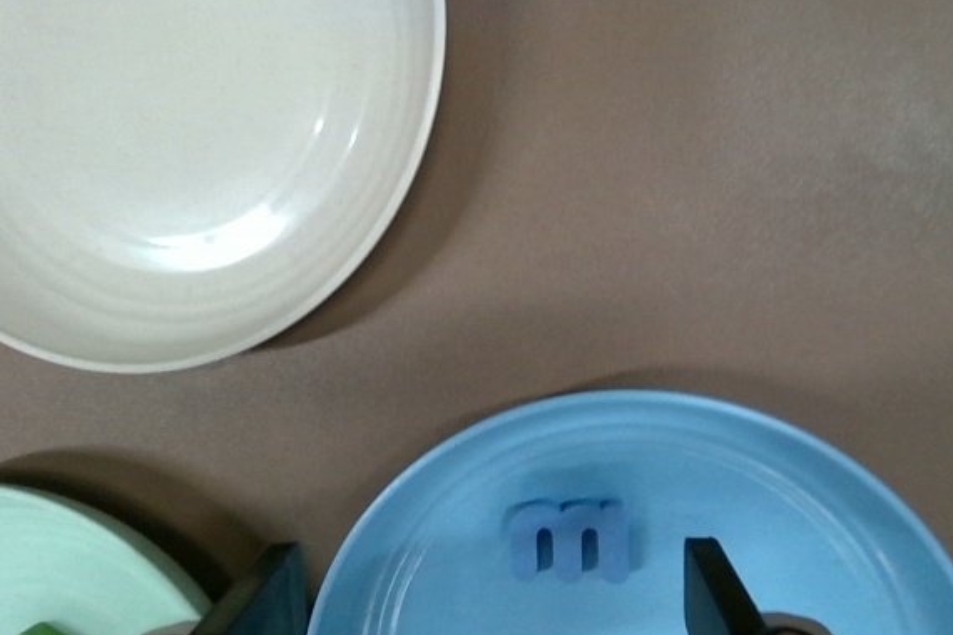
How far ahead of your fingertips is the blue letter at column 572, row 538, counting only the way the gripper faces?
roughly 1.3 inches
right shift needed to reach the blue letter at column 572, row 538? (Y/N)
Y
